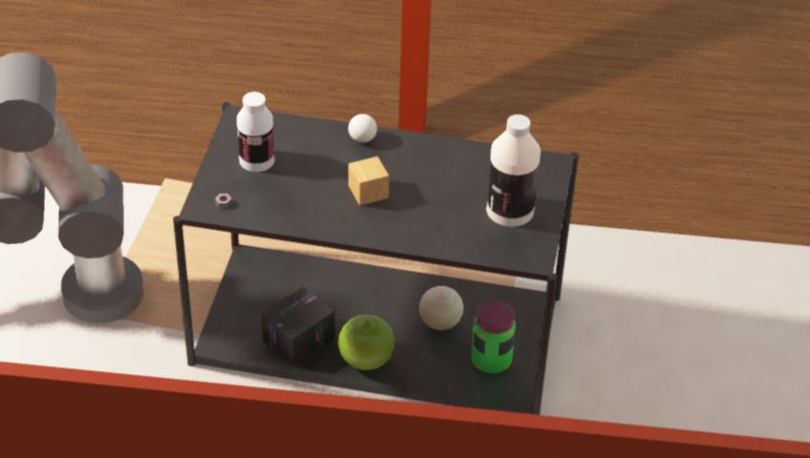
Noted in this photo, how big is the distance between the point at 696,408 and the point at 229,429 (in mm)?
789

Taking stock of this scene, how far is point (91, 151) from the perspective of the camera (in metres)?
4.185

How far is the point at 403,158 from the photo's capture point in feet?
7.762

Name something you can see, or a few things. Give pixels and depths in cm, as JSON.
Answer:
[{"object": "jar", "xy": [493, 337], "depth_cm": 239.7}, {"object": "ball", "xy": [362, 128], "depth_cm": 236.0}]

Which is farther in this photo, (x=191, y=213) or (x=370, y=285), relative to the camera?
(x=370, y=285)

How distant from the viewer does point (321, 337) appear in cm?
246.8

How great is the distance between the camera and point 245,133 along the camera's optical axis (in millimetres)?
2292

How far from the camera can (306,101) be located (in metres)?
4.349

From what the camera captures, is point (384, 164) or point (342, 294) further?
point (342, 294)

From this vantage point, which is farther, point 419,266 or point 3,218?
point 419,266

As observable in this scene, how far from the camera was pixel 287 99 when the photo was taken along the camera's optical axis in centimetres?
435.2

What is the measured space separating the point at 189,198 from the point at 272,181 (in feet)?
0.393

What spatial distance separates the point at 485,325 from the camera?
238.9cm

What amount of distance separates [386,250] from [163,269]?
20.65 inches

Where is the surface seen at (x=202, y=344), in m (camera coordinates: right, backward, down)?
(-0.304, -2.484, 0.175)

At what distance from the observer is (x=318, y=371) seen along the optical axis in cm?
245.1

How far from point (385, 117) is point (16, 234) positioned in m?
1.971

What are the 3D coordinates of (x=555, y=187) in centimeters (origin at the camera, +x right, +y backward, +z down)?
(21.3, -233.0, -5.9)
